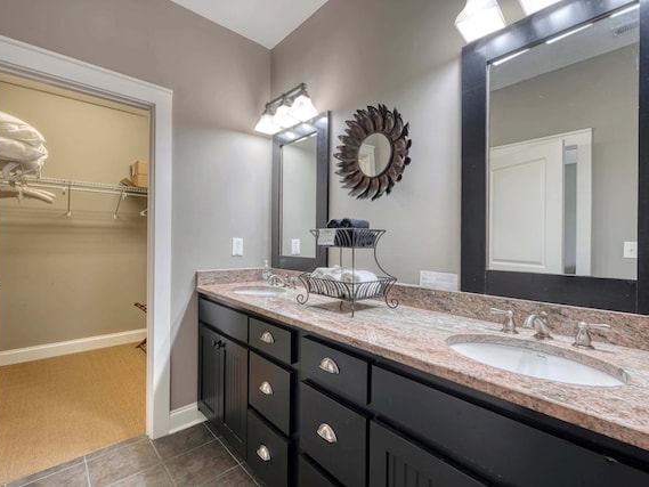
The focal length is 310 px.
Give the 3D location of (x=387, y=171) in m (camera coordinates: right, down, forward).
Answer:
(0.32, -0.36, 1.58)

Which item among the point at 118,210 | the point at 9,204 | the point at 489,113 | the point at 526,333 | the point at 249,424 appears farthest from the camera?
the point at 118,210

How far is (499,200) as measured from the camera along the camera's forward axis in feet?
3.88

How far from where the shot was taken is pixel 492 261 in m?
1.19

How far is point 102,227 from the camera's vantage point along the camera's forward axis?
11.3ft

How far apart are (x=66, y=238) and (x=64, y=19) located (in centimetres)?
232

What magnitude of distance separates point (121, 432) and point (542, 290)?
2.39 meters

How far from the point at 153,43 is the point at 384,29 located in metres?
1.37

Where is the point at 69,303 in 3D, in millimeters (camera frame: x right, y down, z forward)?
(-2560, 608, 3294)

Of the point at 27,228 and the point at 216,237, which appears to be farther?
the point at 27,228

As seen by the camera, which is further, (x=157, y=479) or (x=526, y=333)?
(x=157, y=479)

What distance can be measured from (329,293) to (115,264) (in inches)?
124

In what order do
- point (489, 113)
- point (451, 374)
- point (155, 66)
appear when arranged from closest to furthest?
1. point (451, 374)
2. point (489, 113)
3. point (155, 66)

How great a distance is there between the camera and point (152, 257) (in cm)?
191

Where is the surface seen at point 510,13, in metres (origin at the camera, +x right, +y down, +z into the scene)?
(0.70, -0.87, 1.15)

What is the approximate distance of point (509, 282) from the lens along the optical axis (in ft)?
3.74

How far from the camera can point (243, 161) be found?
89.9 inches

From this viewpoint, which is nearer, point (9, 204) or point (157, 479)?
point (157, 479)

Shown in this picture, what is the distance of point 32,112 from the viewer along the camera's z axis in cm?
309

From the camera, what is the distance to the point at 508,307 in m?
1.11

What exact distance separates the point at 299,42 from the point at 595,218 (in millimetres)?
2081

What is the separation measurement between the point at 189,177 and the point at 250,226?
512 millimetres

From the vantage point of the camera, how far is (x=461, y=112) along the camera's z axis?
1286mm
